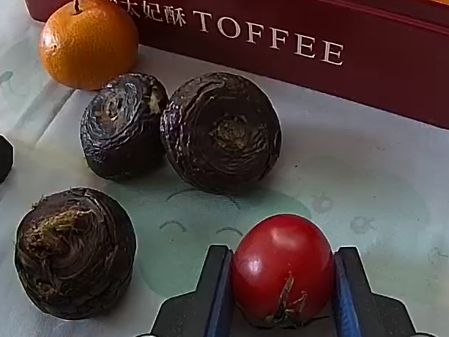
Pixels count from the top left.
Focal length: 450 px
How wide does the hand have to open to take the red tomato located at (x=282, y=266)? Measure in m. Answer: approx. 0.025 metres
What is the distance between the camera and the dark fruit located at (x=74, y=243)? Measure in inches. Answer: approx. 4.3 inches
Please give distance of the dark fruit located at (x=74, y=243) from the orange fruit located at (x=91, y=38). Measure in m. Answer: approx. 0.085 metres
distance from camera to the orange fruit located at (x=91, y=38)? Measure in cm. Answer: approx. 15.7 centimetres
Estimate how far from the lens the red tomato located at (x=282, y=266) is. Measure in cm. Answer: approx. 10.5 centimetres
